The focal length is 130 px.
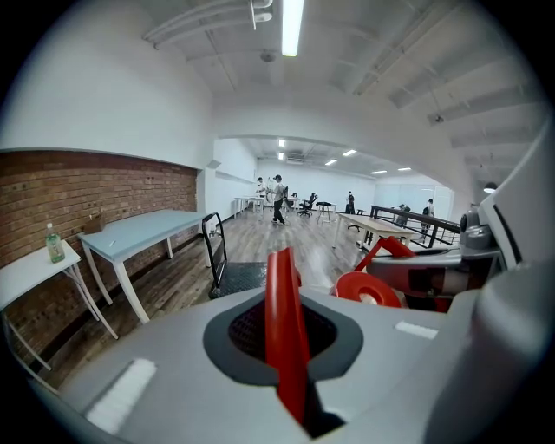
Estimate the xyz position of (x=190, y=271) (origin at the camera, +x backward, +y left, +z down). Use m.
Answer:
(-1.443, 1.114, 0.640)

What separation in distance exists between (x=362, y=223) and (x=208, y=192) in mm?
2795

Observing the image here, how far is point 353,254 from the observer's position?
7.632 ft

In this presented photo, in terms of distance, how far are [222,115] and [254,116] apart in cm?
65.6

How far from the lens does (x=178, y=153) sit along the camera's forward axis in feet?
4.83

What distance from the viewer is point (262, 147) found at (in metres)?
5.75

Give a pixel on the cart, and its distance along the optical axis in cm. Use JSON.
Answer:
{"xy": [241, 276], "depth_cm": 129.5}

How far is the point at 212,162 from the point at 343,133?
8.509 ft

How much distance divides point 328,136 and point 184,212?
2.69 m

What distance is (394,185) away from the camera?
5159mm

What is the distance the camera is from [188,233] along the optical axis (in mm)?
2158

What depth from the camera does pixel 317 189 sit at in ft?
20.81

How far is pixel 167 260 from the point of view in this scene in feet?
5.11

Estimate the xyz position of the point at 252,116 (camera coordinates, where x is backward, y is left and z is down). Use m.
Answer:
(-2.040, 0.451, -1.998)

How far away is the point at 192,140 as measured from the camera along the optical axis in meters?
1.72

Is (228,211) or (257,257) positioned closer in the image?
(257,257)

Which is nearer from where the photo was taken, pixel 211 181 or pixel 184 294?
pixel 184 294

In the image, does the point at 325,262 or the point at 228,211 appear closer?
the point at 325,262

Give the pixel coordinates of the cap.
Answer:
(368, 291)
